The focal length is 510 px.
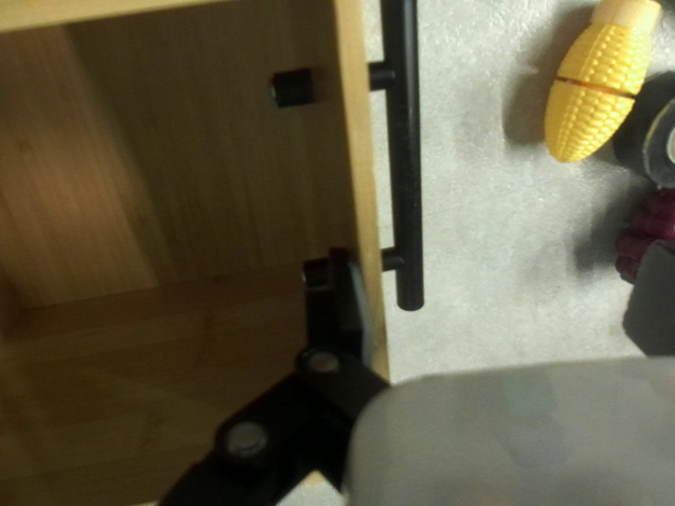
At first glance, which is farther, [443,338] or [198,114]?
[443,338]

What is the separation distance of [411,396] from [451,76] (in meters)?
0.222

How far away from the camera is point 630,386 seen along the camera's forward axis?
3.15 inches

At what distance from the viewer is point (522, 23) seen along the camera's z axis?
0.257 metres

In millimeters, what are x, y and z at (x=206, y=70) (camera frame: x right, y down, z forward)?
(-58, -81, 222)

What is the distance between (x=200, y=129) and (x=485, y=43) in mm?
148

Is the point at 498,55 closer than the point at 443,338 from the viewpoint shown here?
Yes

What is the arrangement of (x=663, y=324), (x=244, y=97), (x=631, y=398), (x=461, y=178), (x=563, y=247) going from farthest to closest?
(x=563, y=247), (x=461, y=178), (x=244, y=97), (x=663, y=324), (x=631, y=398)

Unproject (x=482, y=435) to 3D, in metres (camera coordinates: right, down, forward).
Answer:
(0.021, 0.026, 0.073)

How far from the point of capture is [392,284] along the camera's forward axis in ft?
1.063

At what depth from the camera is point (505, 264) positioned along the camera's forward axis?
327 mm

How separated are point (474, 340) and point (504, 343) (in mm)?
23

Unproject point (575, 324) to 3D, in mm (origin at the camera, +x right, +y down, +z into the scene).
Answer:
(165, 50, 360)

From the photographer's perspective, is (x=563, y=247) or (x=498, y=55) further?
(x=563, y=247)

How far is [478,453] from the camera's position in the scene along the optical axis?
0.070 m

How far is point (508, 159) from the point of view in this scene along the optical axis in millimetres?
291

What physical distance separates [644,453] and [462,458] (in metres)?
0.024

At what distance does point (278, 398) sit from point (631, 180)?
287 millimetres

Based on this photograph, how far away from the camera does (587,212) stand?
31.6cm

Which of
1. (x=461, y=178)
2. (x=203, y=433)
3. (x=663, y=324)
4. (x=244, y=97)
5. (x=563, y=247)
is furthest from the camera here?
(x=563, y=247)

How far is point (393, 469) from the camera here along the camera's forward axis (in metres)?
0.070

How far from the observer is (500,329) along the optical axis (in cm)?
35.3

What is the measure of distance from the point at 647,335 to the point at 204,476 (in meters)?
0.129
